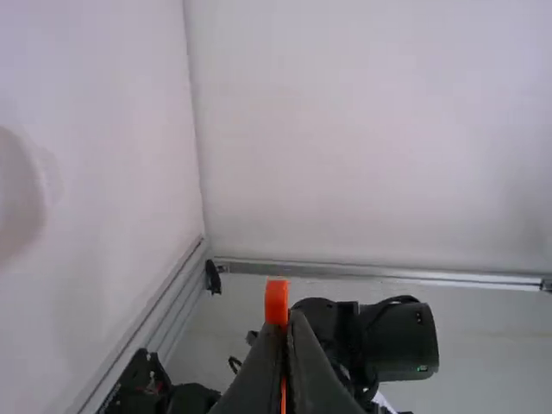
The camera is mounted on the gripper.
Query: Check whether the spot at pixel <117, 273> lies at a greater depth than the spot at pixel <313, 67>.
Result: No.
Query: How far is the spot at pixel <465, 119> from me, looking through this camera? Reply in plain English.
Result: I'd say 803 mm.
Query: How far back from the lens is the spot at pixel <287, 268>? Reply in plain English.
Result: 982 mm from the camera.
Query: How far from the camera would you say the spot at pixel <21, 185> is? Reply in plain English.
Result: 345 mm or so.
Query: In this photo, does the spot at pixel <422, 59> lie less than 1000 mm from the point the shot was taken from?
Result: Yes.
